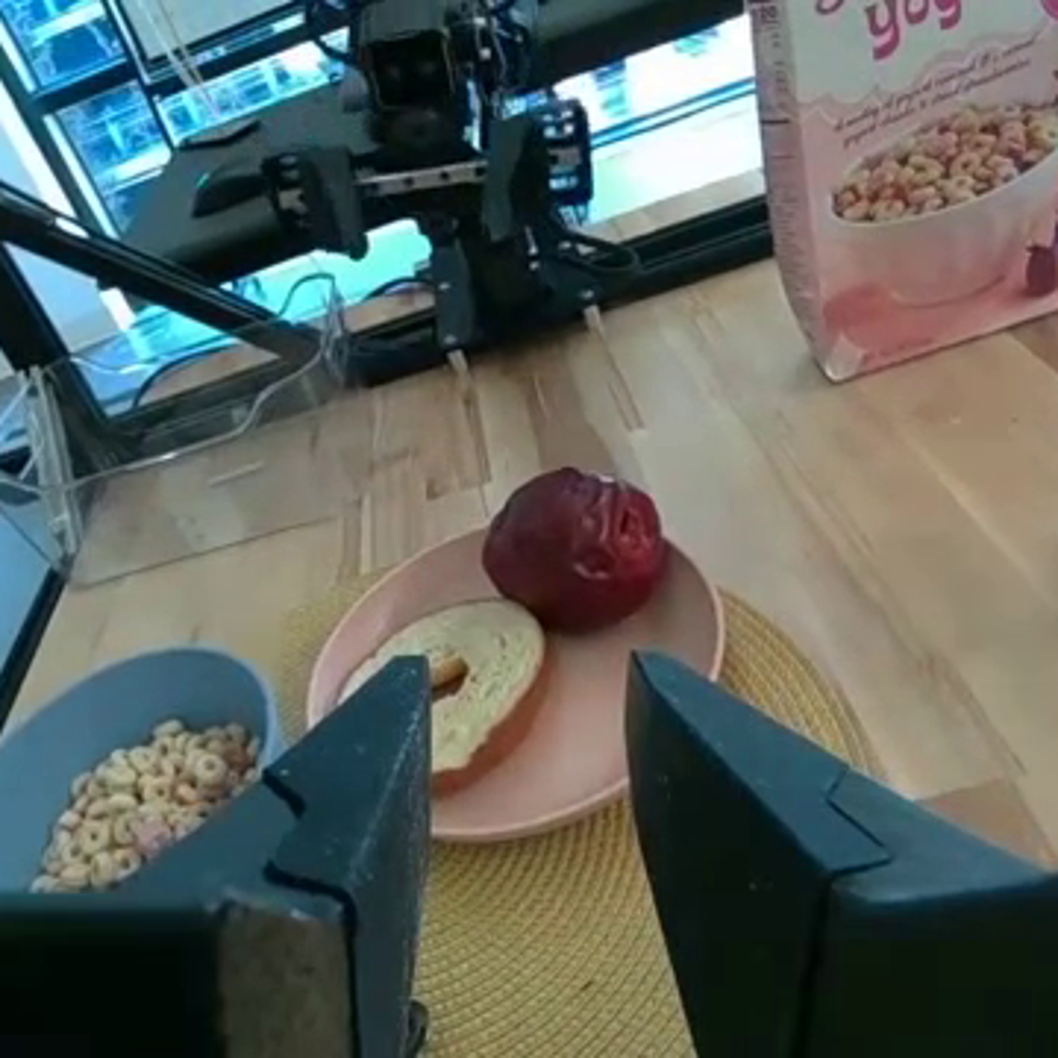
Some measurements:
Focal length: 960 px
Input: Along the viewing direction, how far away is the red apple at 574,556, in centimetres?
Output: 42.8cm
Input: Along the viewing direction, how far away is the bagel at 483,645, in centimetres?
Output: 45.0cm
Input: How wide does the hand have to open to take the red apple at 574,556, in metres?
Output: 0.079m
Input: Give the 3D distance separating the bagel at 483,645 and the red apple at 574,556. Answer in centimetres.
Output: 6.2cm
